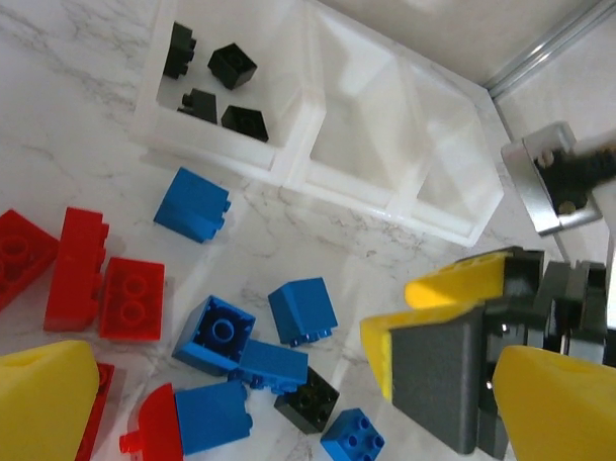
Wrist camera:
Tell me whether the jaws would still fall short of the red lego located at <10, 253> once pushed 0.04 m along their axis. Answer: Yes.
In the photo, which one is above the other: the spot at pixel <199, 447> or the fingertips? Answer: The fingertips.
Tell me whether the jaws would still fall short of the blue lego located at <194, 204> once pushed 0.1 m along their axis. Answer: Yes.
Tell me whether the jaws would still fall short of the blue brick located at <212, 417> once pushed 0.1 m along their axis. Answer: No.
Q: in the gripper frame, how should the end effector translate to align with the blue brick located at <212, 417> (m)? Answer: Left 0.045 m; down 0.116 m.
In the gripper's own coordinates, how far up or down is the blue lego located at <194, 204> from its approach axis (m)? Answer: Down 0.037 m.
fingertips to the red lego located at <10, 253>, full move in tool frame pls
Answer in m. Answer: Left 0.152 m; down 0.035 m; forward 0.107 m.
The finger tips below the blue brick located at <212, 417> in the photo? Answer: No.
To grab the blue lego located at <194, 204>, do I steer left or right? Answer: Left.
